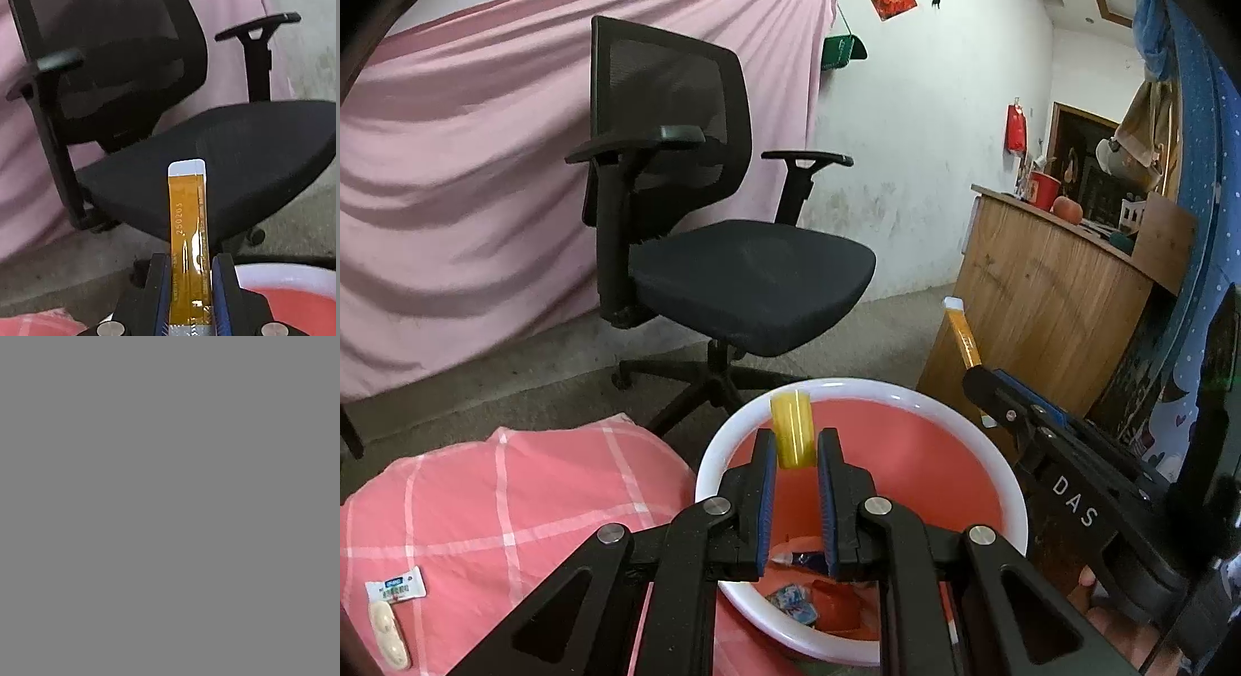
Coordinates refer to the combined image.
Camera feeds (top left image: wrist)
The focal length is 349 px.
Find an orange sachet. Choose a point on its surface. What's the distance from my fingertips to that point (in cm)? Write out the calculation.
Where the fingertips would meet: pixel (188, 270), depth: about 12.9 cm
Orange sachet: pixel (188, 243), depth: about 12.6 cm
Ahead = object depth - fingertip depth = 12.6 - 12.9 = -0.3 cm
Right of the fingertips: about 0.0 cm
Down from the fingertips: about -1.1 cm
Distance = sqrt(ahead^2 + right^2 + down^2) = sqrt((-0.3)^2 + 0.0^2 + (-1.1)^2) = 1.1 cm
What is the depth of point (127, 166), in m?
0.590
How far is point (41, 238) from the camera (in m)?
0.956
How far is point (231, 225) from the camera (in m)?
0.410
